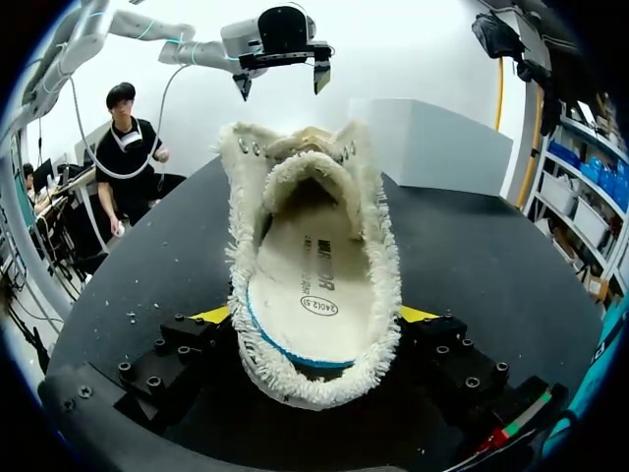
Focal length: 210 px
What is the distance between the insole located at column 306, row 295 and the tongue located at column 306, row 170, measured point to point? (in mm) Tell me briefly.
Around 67 mm, point to point.
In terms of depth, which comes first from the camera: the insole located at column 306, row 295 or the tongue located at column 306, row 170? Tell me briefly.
Going with the insole.
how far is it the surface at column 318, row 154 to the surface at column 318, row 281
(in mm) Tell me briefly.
approx 68 mm
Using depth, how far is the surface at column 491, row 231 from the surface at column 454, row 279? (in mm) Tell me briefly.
About 147 mm, straight-line.
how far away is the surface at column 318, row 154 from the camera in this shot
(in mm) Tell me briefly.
It's 108 mm away.
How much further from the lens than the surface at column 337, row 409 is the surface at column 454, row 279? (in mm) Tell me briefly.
It's 69 mm deeper.
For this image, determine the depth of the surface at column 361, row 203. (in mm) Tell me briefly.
Roughly 96 mm from the viewpoint.
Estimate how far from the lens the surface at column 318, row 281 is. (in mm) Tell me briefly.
Approximately 104 mm.
